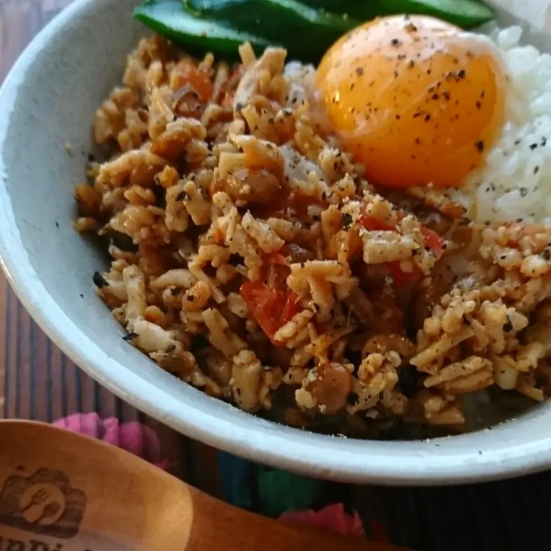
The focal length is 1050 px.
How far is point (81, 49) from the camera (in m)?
0.23
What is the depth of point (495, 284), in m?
0.20
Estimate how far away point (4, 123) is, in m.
0.21
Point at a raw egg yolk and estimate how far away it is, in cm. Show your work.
Location: (412, 100)
Edges: (321, 62), (497, 132)
Apparent span = sqrt((497 - 321)^2 + (132 - 62)^2) = 189 px
Actual span ≈ 3.9 cm
Depth = focal length * actual span / apparent span = 1050 * 3.9 / 189 = 21.7 cm
